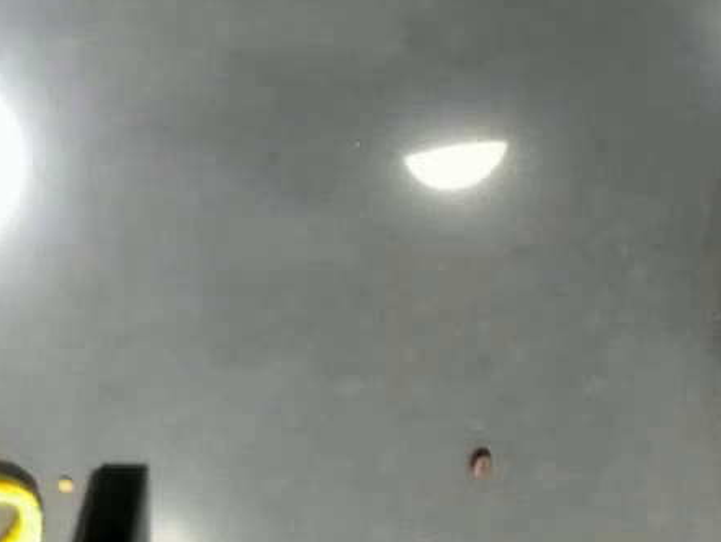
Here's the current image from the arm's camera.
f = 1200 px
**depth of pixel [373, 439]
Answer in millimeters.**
511 millimeters

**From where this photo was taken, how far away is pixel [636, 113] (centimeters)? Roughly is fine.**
49 centimeters

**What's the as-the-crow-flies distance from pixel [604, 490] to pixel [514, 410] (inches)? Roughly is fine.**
3 inches

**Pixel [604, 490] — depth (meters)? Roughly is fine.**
0.55 meters

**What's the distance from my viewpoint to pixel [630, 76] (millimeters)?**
484 millimeters

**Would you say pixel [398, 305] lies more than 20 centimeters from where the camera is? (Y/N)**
Y

